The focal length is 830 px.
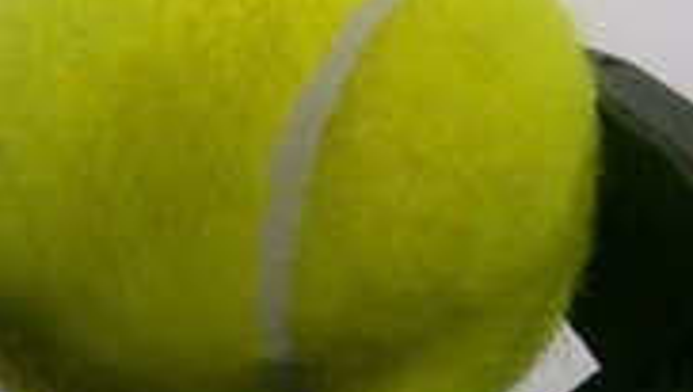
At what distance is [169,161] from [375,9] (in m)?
0.022

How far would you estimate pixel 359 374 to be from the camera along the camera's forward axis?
0.074 metres

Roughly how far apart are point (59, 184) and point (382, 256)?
0.094 feet

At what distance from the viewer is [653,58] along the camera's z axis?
8.70 inches

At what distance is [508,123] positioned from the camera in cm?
7.7

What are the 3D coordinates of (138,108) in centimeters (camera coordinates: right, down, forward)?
(-1.8, -0.7, 6.8)

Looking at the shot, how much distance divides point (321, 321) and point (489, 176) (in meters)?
0.019

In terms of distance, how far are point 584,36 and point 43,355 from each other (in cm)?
17.1

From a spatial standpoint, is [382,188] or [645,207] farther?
[645,207]

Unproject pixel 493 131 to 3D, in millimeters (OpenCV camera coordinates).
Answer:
(12, -6, 75)

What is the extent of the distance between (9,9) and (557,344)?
19.2cm

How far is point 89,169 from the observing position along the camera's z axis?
2.71 inches

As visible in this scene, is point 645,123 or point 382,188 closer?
point 382,188

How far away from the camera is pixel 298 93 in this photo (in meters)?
0.069

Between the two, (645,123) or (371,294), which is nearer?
(371,294)

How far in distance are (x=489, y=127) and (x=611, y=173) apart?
0.026 metres

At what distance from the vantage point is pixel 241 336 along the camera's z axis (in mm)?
71

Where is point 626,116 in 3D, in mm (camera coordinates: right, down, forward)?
(29, -9, 95)

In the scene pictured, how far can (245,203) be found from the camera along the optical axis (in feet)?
0.225

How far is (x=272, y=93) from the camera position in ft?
0.224

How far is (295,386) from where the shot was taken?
73mm
